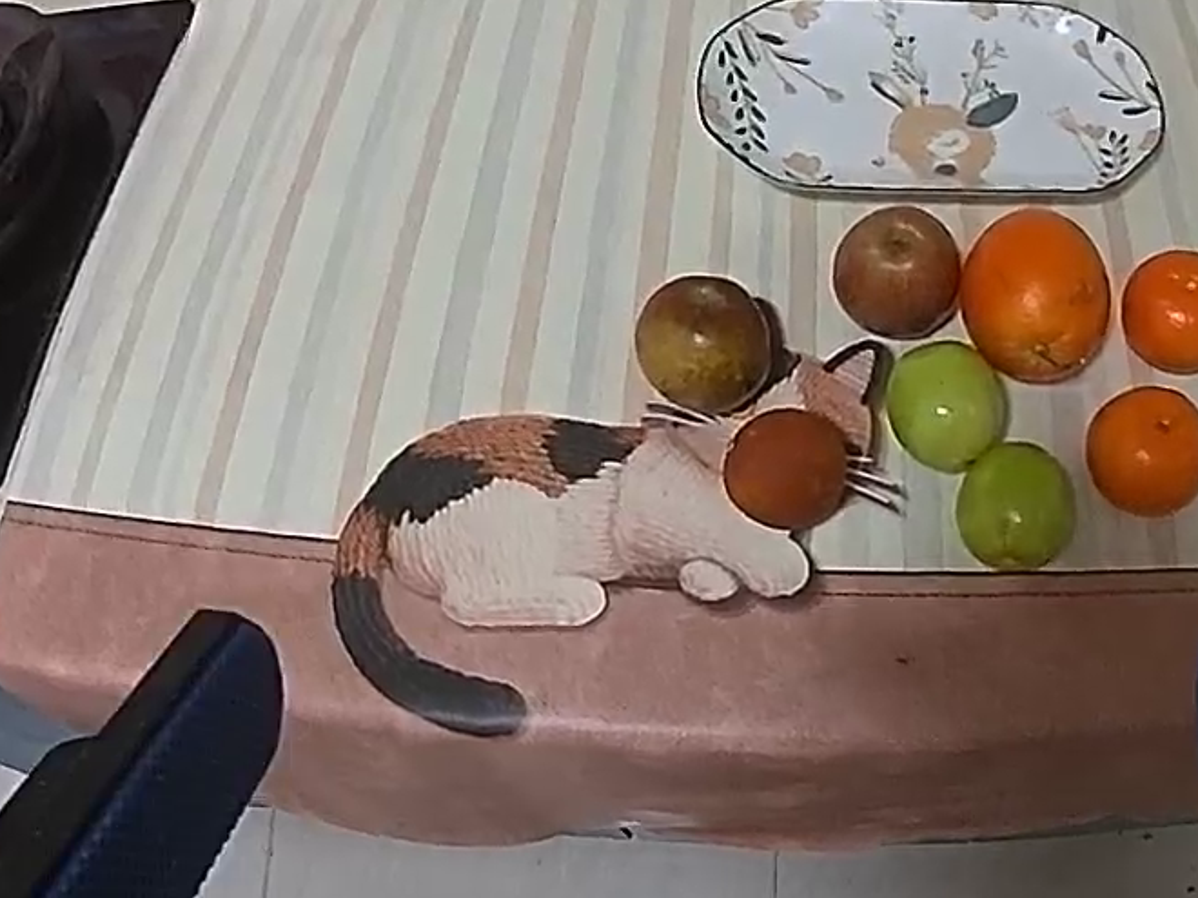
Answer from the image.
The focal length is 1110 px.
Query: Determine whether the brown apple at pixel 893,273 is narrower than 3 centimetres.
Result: no
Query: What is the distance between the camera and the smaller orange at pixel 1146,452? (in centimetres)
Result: 49.3
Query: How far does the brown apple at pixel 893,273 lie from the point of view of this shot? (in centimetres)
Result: 53.8
